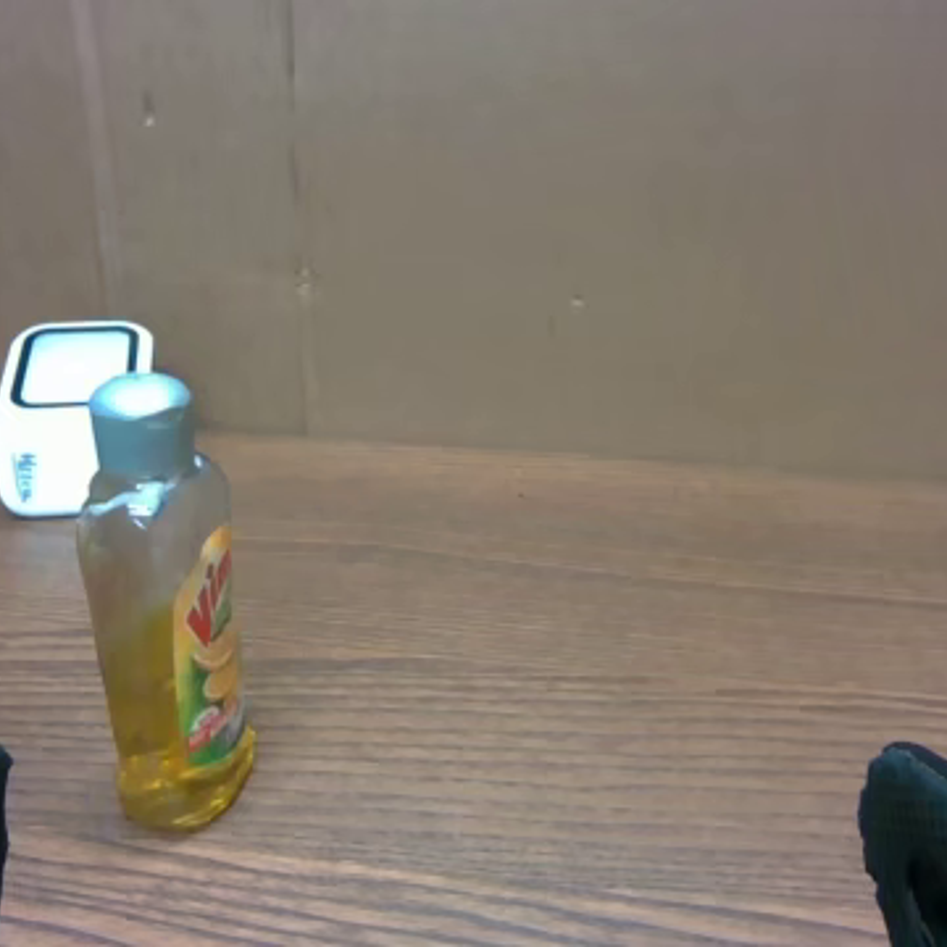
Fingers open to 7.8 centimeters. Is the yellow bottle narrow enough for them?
Yes
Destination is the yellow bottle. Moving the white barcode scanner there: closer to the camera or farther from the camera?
Closer
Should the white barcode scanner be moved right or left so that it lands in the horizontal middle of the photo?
Right
